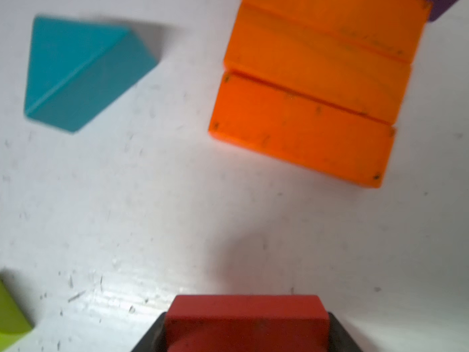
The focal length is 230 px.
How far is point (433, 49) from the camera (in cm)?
12.4
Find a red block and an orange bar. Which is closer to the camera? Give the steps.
Red block: pixel (241, 342), depth ~ 8.1 cm
Orange bar: pixel (266, 119), depth ~ 11.0 cm
Depths: 8.1 < 11.0
Closer: red block
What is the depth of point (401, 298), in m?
0.127
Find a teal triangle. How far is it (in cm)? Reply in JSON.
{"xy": [67, 43], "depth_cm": 9.3}
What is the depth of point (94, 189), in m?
0.124
